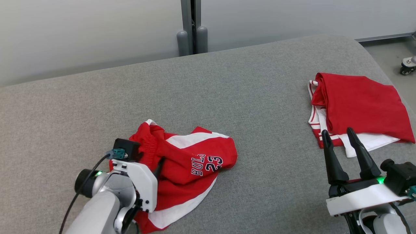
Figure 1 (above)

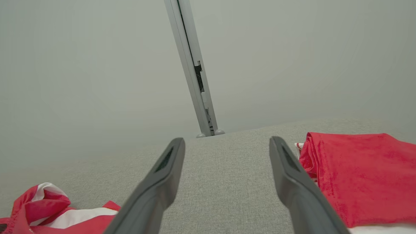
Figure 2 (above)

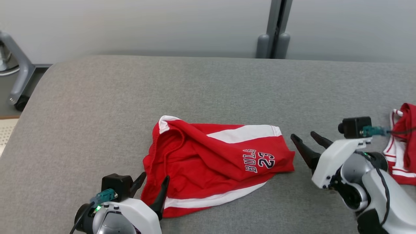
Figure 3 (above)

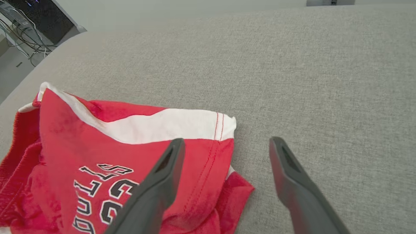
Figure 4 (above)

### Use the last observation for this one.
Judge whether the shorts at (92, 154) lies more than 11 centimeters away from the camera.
Yes

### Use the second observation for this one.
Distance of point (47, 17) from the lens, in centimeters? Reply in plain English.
About 67.2 centimeters.

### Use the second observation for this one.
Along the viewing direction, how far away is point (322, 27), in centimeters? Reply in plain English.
The depth is 61.6 centimeters.

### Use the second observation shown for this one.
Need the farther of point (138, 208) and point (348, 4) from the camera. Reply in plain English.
The farther one is point (348, 4).

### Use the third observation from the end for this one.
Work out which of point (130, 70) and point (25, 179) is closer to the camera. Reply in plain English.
It's point (25, 179).

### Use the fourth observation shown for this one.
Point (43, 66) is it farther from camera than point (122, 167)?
Yes

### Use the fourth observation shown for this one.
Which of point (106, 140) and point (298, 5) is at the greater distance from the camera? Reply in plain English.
Looks like point (298, 5).

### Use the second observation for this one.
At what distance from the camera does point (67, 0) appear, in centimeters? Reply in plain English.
Roughly 65.1 centimeters.

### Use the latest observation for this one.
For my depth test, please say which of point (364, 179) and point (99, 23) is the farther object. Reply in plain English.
Point (99, 23) is further.

